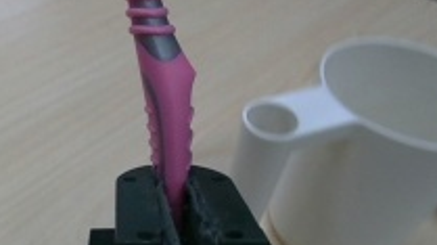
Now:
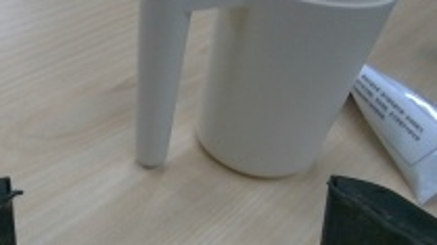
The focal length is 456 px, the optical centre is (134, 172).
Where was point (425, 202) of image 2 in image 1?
out of view
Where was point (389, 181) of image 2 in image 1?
out of view
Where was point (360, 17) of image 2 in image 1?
out of view
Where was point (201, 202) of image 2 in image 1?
out of view
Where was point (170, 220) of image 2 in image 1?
out of view
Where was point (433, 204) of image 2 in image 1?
out of view
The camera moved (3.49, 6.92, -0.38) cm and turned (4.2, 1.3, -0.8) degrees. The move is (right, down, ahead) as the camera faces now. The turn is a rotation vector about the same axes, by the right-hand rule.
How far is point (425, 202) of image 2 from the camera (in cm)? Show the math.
Same point in image 1: out of view, so can't triangulate
Depth by eye ~ 23.4 cm
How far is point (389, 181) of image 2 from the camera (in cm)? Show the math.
Same point in image 1: out of view, so can't triangulate
Depth by eye ~ 24.9 cm
